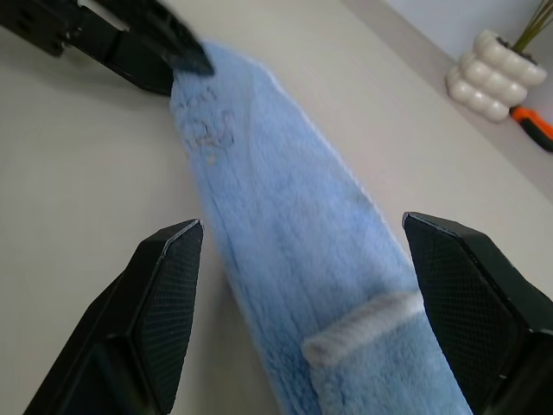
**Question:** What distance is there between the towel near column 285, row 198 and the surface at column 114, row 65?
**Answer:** About 12.9 centimeters.

